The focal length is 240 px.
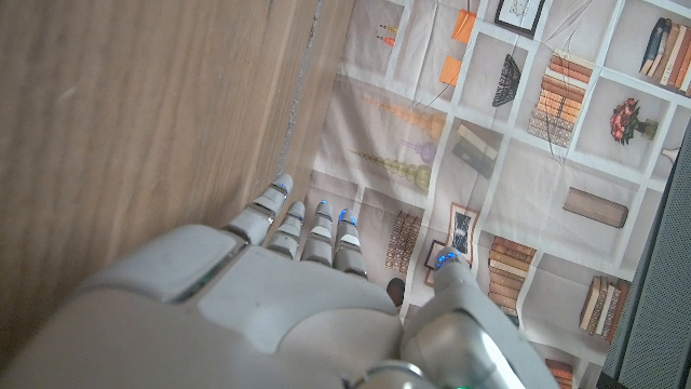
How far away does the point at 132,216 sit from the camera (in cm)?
10.4

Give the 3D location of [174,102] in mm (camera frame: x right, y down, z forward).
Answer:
(-80, -43, 111)

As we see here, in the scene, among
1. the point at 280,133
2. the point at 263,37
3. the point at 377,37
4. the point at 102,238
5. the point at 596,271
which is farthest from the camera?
the point at 596,271

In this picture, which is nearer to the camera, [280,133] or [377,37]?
[280,133]

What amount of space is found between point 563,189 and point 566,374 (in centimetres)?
43.6

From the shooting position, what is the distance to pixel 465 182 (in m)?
0.56

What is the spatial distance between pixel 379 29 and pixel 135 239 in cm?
59.4

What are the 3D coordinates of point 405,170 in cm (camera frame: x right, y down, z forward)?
(12.8, -7.0, 55.3)

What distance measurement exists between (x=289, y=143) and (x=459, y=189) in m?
0.42

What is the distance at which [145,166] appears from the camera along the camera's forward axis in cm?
10.4

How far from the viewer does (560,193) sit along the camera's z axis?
22.42 inches

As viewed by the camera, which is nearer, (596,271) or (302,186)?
(302,186)

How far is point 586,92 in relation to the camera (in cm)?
55.5

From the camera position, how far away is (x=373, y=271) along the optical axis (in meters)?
0.58

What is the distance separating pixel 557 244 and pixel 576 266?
0.230ft

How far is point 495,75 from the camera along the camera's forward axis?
0.55 meters

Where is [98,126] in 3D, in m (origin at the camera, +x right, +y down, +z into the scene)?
(-0.085, -0.024, 0.082)

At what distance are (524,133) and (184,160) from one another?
66.5 cm

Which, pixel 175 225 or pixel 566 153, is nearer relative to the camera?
pixel 175 225

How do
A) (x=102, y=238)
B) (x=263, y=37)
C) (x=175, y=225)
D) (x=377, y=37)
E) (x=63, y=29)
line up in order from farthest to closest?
(x=377, y=37)
(x=263, y=37)
(x=175, y=225)
(x=102, y=238)
(x=63, y=29)

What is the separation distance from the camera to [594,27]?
0.55m

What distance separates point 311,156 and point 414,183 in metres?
0.24

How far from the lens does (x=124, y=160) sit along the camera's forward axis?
9.4 centimetres
